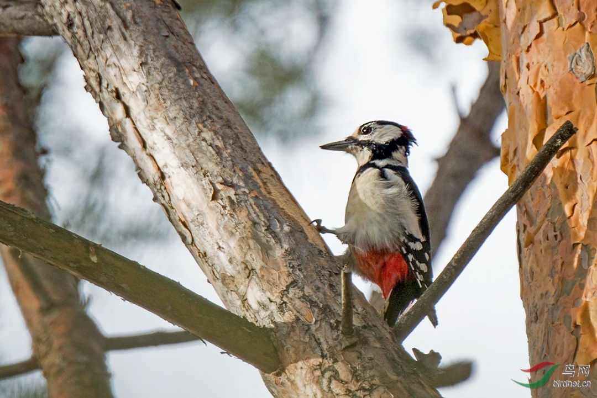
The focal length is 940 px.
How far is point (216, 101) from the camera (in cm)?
79.7
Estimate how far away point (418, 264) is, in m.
0.942
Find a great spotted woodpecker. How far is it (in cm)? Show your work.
Location: (386, 217)
Opposite edges: (371, 122), (394, 322)
Span in pixels = √((394 − 371)² + (322 − 122)²) = 201 px
Actual span ≈ 20.6 cm
Distance from the camera = focal length × actual span ÷ span in pixels = 940 × 20.6 ÷ 201 = 96.3 cm
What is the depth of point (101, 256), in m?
0.650
